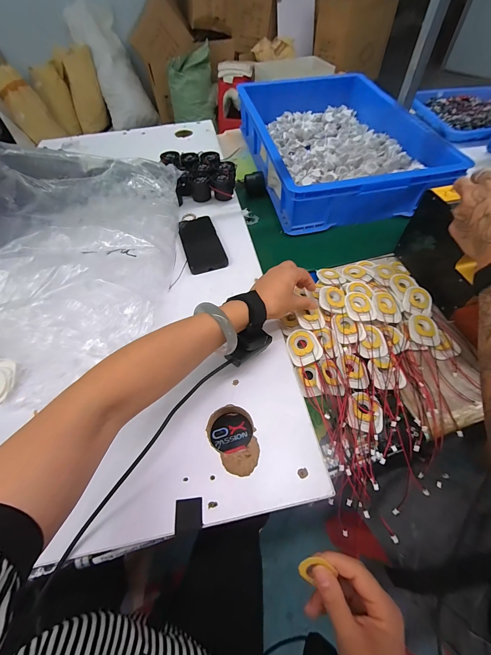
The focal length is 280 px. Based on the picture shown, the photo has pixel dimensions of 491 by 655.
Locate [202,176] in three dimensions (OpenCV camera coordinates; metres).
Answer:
(-0.103, -0.366, 0.667)

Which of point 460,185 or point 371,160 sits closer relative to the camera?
point 460,185

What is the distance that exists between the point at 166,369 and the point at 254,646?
0.486 metres

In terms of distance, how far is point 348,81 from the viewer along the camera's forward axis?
2.981 feet

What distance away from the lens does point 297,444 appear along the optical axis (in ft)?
1.158

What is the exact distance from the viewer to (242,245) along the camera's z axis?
1.908 feet

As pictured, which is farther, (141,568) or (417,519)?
(141,568)

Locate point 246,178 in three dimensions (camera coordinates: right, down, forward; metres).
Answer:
(0.001, -0.407, 0.755)

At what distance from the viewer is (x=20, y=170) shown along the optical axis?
565 mm

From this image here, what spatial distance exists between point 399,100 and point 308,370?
2.776 ft

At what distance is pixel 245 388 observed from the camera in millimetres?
401

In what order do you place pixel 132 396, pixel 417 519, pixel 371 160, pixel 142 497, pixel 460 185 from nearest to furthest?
pixel 132 396 → pixel 142 497 → pixel 460 185 → pixel 417 519 → pixel 371 160

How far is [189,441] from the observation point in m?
0.359

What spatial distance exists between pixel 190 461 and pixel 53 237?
43.9 centimetres

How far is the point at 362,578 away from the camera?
0.263 metres

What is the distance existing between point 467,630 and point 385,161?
917 mm

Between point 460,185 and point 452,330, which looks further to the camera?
point 452,330

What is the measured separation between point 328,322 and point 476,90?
120.1 centimetres

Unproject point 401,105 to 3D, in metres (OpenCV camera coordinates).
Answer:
(0.436, -0.620, 0.772)

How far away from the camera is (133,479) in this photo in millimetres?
335

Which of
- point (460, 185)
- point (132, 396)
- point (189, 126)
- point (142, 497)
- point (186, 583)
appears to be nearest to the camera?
point (132, 396)

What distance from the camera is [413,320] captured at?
461mm

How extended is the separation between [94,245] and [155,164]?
276 mm
